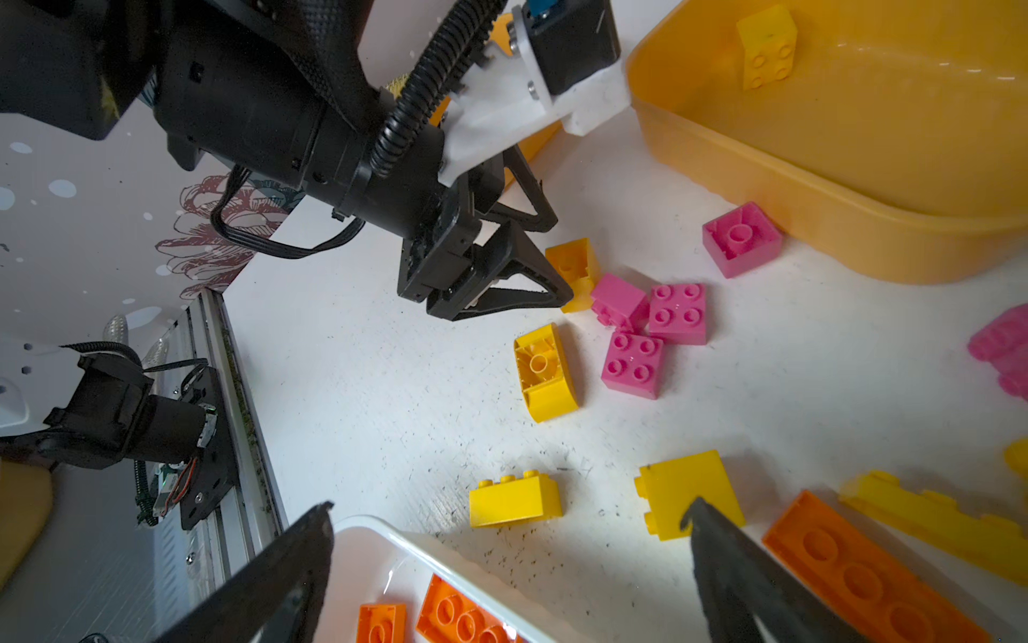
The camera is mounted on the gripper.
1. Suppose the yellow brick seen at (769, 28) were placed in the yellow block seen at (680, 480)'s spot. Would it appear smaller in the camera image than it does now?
No.
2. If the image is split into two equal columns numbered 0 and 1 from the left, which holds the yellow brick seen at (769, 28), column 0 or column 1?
Column 1.
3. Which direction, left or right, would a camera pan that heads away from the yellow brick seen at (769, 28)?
Left.
